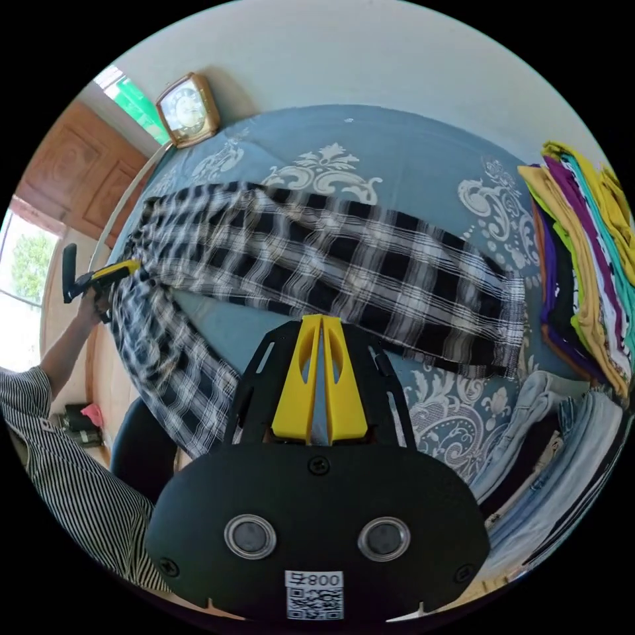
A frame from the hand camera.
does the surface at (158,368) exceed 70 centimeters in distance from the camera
no
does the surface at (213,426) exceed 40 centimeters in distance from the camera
no
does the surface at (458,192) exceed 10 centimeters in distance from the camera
yes
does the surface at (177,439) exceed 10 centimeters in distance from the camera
yes
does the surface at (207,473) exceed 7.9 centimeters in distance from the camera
no
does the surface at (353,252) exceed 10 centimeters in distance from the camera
yes
